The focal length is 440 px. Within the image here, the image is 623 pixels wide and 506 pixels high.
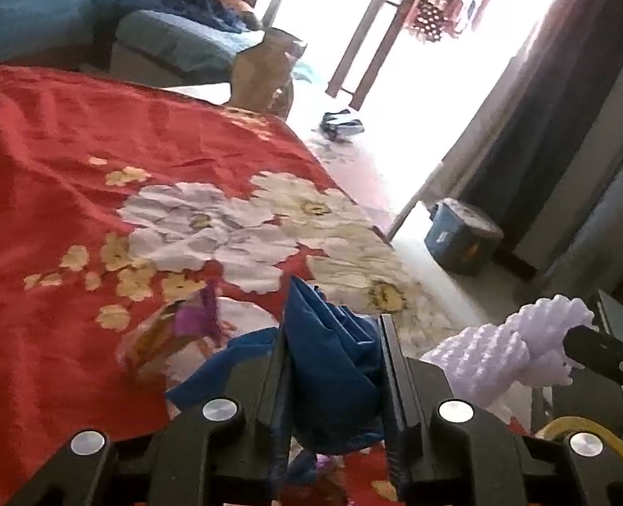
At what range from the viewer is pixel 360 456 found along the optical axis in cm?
25.3

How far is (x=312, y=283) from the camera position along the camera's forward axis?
37.8 cm

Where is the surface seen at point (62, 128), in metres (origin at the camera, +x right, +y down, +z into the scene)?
(-0.272, -0.129, 0.400)

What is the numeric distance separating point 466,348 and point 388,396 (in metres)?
0.091

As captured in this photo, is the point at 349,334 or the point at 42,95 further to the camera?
the point at 42,95

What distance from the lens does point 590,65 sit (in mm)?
1580

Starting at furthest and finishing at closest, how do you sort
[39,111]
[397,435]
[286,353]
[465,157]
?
[465,157] → [39,111] → [286,353] → [397,435]

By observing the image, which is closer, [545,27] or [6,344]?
[6,344]

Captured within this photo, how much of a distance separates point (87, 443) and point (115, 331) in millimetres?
200

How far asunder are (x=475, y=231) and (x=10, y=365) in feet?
6.013

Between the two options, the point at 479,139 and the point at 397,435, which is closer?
the point at 397,435

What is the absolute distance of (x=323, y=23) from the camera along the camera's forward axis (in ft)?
7.950

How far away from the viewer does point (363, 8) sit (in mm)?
2270

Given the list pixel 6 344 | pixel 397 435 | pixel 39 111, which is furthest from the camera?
pixel 39 111

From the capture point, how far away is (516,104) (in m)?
1.797

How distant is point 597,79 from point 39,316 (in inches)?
87.17

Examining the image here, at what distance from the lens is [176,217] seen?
1.215ft

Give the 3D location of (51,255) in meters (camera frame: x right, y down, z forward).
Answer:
(-0.176, 0.005, 0.256)

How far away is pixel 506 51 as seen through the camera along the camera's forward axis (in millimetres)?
2338

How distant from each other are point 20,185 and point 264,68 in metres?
0.800

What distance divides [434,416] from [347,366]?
2.6 cm

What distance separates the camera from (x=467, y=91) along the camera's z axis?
2.563m

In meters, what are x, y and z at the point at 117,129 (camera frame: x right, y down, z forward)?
(-0.228, -0.139, 0.455)
